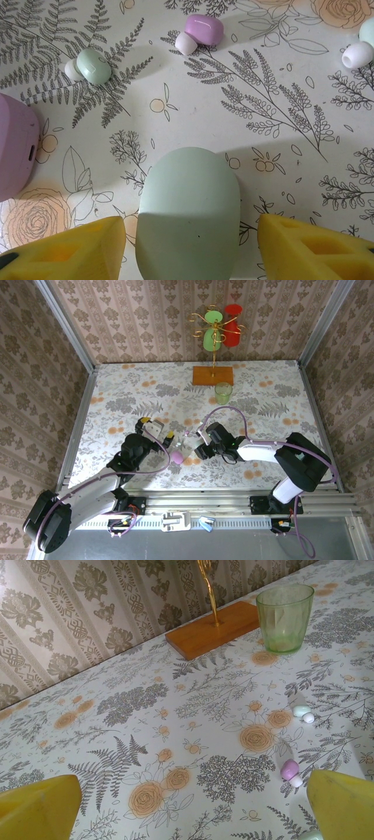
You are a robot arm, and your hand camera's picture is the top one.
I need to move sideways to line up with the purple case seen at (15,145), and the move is 8.8 cm to the left.
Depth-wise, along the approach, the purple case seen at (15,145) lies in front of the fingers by 3.2 cm.
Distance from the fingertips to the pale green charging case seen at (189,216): 1.3 cm.
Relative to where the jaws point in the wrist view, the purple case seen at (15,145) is 2.1 cm up.
